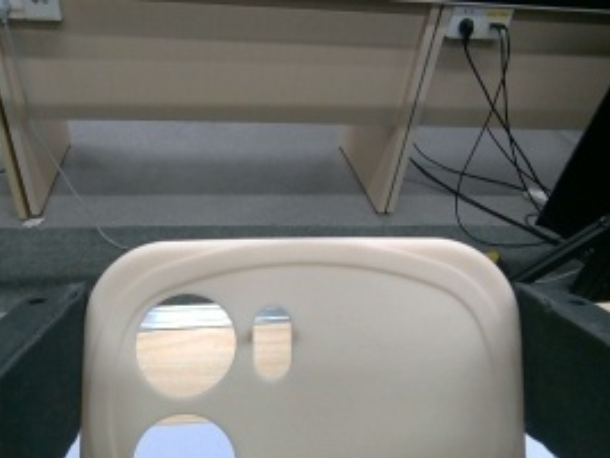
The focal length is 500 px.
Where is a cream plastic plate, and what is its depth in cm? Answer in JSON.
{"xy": [376, 438], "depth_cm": 9.0}
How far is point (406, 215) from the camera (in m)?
1.695
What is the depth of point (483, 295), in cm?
9.0
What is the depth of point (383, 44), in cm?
134.2
